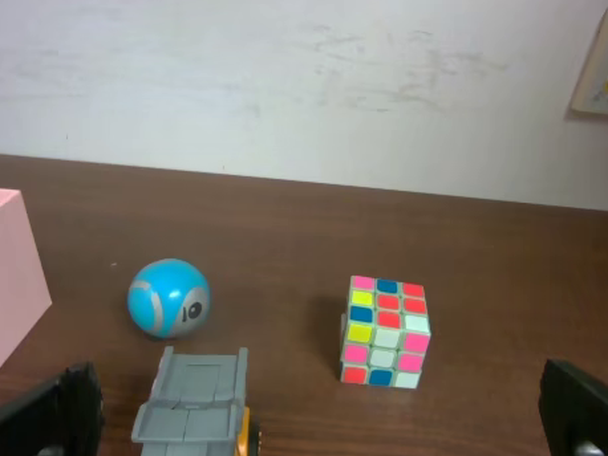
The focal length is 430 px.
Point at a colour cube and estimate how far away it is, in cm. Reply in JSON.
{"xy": [385, 317], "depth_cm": 29.4}
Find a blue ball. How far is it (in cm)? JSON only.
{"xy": [170, 289], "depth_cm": 30.7}
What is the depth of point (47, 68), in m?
0.558
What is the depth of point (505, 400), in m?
0.312
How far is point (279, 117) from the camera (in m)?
0.586
